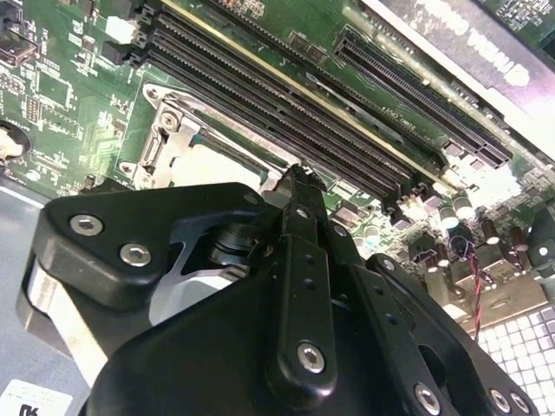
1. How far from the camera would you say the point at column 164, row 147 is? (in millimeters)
174
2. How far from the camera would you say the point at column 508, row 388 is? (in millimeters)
80
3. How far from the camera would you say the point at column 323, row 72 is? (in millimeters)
141
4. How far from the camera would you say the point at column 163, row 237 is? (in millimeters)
78
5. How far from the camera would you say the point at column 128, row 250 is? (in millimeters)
70
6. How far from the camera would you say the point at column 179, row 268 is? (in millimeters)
94
